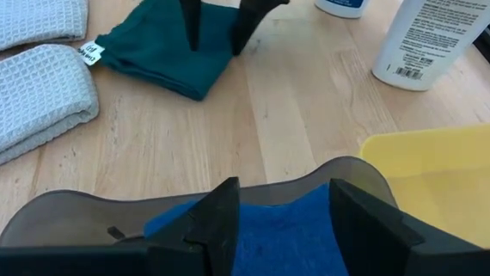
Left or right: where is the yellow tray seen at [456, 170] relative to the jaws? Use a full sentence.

The yellow tray seen at [456, 170] lies to the gripper's right.

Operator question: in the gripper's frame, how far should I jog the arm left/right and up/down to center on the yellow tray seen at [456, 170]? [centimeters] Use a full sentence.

Aligning the claw with the yellow tray seen at [456, 170] in the gripper's own frame takes 17.4 centimeters right and 5.9 centimeters down.

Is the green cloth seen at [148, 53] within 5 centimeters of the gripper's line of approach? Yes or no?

no

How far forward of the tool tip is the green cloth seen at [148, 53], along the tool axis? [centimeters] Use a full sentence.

Depth-wise, along the approach, the green cloth seen at [148, 53] lies in front of the fingers by 19.6 centimeters.

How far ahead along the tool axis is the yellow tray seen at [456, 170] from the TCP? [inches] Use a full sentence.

Along where the gripper points, the separation between its tips and the yellow tray seen at [456, 170] is 5.3 inches.

